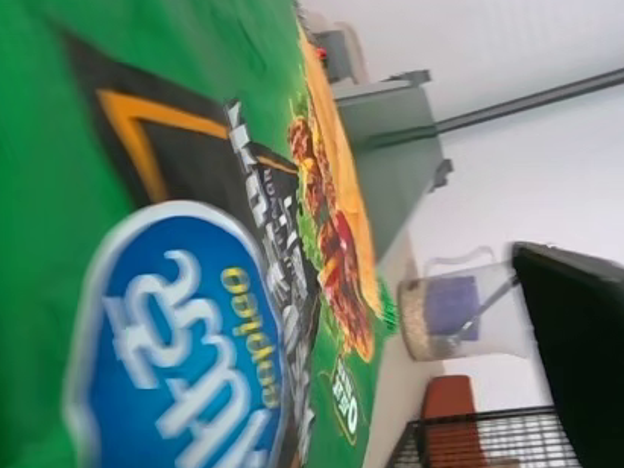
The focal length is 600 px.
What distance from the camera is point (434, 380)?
68.4 cm

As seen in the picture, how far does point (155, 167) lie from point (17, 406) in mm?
37

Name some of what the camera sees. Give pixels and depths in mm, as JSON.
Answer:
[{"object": "bag", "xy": [14, 248], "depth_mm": 64}]

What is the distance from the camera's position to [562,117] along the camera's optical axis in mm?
853

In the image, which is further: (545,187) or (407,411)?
(545,187)

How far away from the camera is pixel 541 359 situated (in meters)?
0.100

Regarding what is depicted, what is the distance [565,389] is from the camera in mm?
92

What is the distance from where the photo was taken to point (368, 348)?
17.8cm

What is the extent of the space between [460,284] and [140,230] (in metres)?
0.620

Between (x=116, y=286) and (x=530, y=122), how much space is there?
86.5 centimetres

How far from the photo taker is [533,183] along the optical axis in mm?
874

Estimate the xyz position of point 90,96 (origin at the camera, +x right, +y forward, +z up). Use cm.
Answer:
(-2.9, 7.7, 1.8)

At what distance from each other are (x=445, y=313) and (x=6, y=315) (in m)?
0.625

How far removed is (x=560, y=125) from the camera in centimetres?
85.5

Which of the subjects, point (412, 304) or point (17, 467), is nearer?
point (17, 467)

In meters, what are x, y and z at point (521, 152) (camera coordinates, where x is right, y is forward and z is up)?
(0.296, 0.869, 0.115)

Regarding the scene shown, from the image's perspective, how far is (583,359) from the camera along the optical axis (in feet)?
0.286
